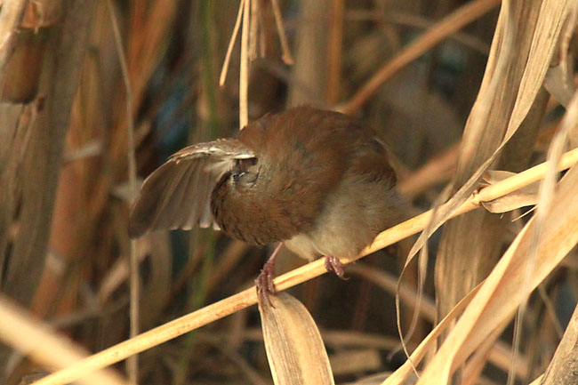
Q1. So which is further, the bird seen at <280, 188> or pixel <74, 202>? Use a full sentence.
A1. Ranking the bird seen at <280, 188> and pixel <74, 202> by depth, the farther comes out as pixel <74, 202>.

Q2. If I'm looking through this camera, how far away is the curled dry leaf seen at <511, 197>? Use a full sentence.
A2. The curled dry leaf seen at <511, 197> sits 29.5 cm from the camera.

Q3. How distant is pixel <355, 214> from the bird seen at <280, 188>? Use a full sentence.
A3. The Euclidean distance from the bird seen at <280, 188> to pixel <355, 214> measures 3.2 cm.

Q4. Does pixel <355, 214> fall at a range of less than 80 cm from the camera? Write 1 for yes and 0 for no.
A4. 1

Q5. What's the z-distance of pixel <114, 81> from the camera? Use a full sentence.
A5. Looking through the camera, pixel <114, 81> is about 46.6 cm away.

